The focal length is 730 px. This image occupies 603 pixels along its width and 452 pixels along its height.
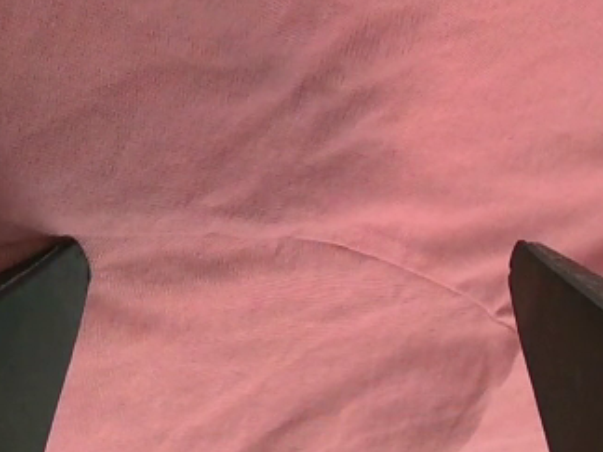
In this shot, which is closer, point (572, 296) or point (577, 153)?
point (572, 296)

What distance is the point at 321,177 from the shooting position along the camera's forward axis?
17.5cm

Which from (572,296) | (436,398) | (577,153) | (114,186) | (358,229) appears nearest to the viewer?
(572,296)

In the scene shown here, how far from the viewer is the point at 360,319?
213 mm

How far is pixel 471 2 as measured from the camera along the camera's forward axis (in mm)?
170

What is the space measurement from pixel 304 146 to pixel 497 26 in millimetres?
57

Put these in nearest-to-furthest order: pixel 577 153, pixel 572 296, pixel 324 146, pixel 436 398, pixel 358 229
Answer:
pixel 572 296 → pixel 324 146 → pixel 358 229 → pixel 577 153 → pixel 436 398

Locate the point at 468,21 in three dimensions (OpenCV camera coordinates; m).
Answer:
(0.039, -0.048, 0.172)

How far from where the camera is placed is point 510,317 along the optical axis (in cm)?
25.4

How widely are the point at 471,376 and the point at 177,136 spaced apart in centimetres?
15.7

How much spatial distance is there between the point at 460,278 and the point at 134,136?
0.402 ft

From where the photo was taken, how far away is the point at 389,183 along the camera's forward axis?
18.9 cm

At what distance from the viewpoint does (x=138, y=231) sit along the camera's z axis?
15.8 centimetres

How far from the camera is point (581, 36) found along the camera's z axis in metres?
0.195

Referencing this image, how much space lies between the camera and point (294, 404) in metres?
0.220

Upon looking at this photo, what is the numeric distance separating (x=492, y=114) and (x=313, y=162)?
5.5cm

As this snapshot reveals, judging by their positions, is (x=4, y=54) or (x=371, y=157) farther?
(x=371, y=157)

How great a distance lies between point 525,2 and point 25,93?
0.393 feet

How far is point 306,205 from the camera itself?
17.8 cm

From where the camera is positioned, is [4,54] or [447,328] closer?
[4,54]

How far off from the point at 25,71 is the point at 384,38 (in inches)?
3.03

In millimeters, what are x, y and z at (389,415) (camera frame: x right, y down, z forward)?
(28, 63, 248)

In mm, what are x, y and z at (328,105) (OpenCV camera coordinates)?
(5, -27, 165)
